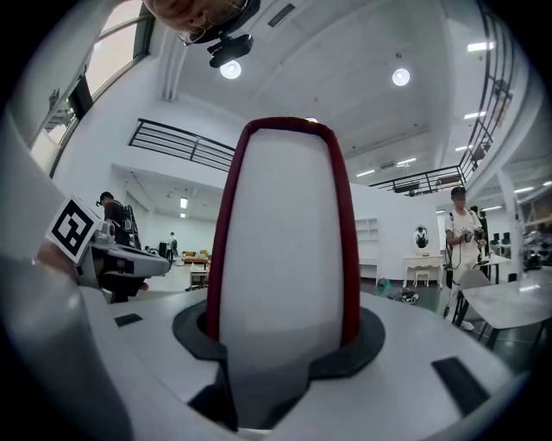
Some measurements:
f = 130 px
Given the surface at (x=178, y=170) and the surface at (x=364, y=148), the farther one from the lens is the surface at (x=364, y=148).
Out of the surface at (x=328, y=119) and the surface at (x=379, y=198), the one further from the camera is the surface at (x=328, y=119).
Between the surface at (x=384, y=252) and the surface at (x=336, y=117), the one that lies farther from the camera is the surface at (x=336, y=117).
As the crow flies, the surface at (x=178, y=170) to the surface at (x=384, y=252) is 5.35m.
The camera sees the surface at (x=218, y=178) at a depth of 2.76m.
